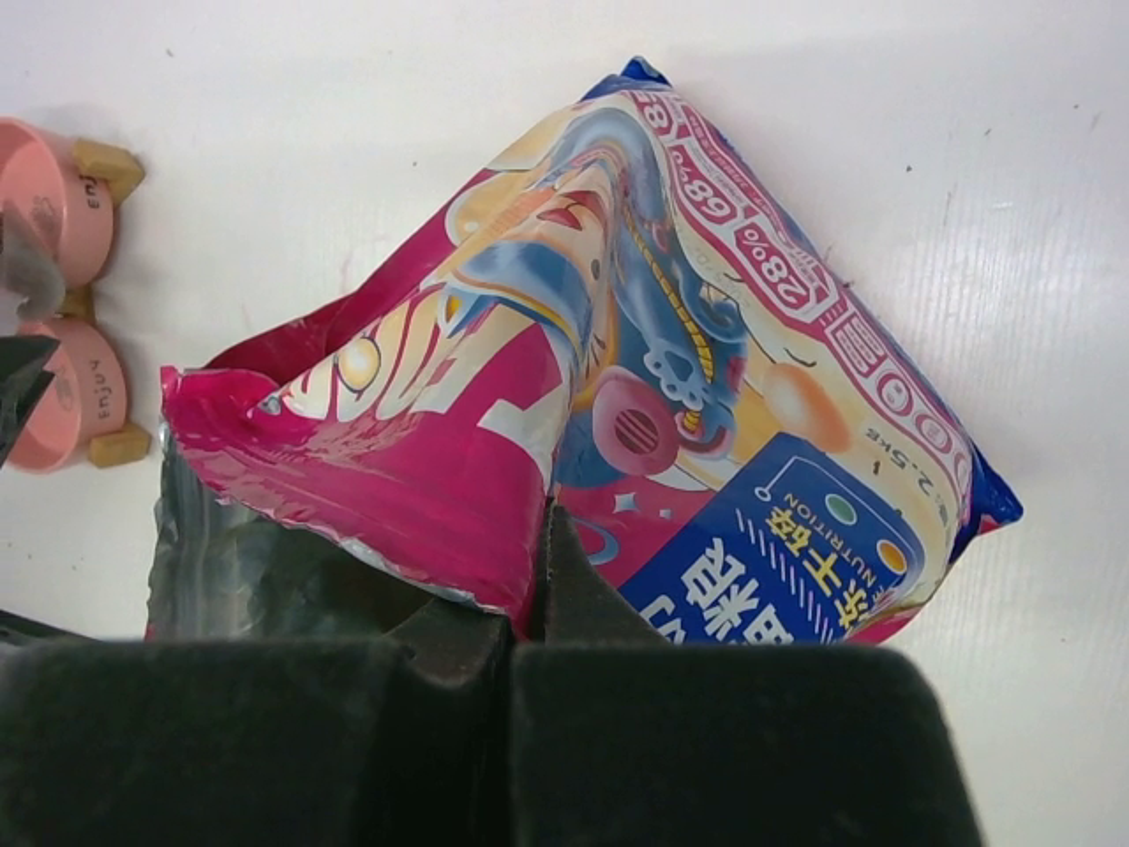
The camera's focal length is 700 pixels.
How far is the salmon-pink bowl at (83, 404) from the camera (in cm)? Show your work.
Actual span ≈ 11.4 cm
Edges: (64, 464), (78, 322)
Span in the image = √((78 − 64)² + (464 − 322)²) = 143 px
Distance from the camera = focal length × actual span ÷ span in the image = 700 × 11.4 ÷ 143 = 55.8 cm
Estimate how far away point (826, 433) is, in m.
0.249
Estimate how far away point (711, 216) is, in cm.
29.5
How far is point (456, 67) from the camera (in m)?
0.443
